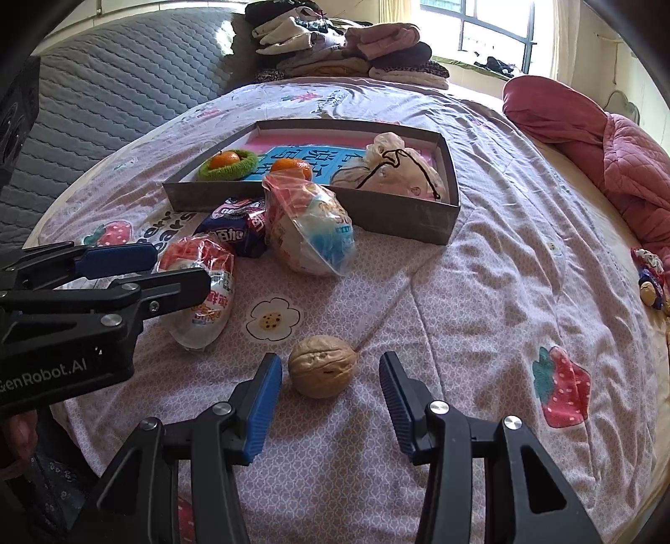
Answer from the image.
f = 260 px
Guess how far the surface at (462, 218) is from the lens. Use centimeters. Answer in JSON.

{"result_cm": 21.1}

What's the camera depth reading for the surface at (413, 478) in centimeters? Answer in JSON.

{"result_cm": 9.5}

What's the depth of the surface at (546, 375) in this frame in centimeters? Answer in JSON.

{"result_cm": 11.4}

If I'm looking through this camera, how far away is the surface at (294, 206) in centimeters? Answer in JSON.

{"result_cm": 13.9}

